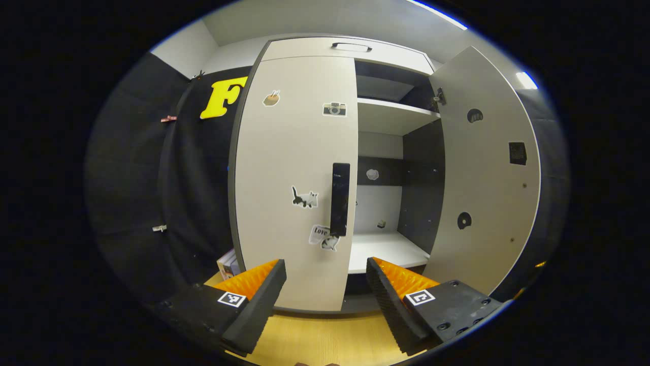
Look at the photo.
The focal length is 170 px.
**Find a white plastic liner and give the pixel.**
Not in frame

**Locate a black vertical handle and estimate the distance from the camera (metres).**
(340, 199), 0.280 meters

**What's the distance from my viewpoint to the point at (392, 273) (metres)?**
0.103

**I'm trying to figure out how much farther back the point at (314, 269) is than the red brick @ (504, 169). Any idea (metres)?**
Not in frame

**Estimate, in the real 3D scene, the distance from the point at (388, 145) to the point at (259, 104). [metres]**
0.510

